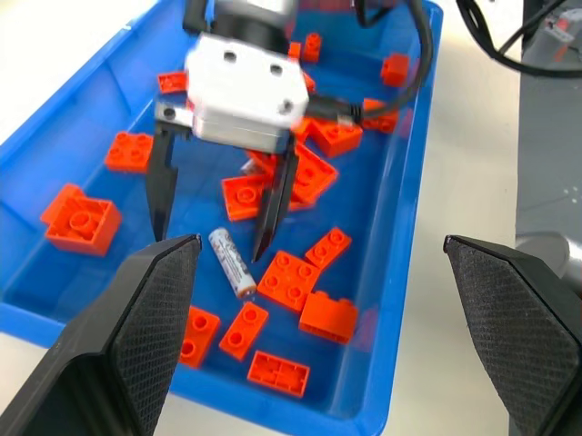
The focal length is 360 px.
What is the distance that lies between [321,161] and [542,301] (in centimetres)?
18.8

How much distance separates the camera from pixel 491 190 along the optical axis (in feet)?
0.91

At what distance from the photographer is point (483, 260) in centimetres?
8.4

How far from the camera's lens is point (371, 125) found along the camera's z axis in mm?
286

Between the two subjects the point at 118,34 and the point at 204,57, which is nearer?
the point at 204,57

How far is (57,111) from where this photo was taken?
0.21m

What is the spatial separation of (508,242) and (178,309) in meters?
0.25

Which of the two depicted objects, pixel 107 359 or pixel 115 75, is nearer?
pixel 107 359

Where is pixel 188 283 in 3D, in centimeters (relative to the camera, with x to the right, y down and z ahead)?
(-2.6, 1.6, 9.1)

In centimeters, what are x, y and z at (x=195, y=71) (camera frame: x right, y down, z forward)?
(-3.7, -5.9, 14.1)

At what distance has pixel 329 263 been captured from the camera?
222 mm

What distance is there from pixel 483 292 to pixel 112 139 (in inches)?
10.33

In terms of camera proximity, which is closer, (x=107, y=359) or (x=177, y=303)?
(x=107, y=359)

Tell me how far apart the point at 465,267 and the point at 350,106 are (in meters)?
0.12

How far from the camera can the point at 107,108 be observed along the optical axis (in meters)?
0.25

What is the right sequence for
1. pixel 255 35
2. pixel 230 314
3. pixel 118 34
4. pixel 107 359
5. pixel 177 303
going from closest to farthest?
1. pixel 107 359
2. pixel 177 303
3. pixel 255 35
4. pixel 230 314
5. pixel 118 34

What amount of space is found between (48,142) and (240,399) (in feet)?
0.61

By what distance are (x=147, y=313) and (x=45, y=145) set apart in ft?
0.64

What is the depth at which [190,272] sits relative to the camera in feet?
0.30

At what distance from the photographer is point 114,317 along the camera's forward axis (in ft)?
0.20

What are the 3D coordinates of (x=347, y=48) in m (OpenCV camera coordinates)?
(0.055, -0.168, 0.344)

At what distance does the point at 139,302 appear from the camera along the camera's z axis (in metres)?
0.06

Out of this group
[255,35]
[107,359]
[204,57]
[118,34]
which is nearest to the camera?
[107,359]
